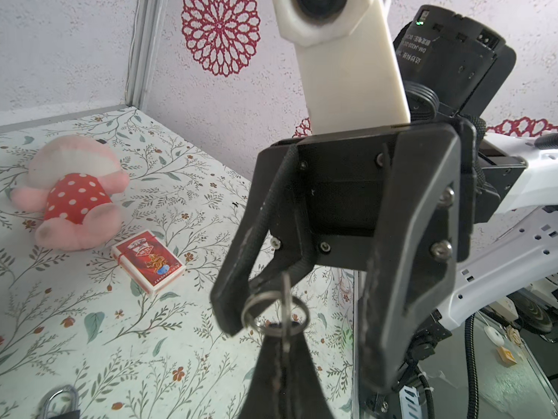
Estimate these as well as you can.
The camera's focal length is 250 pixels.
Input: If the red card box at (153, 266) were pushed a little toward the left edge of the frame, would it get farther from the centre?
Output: Yes.
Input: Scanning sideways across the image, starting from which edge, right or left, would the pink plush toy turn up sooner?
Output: Left.
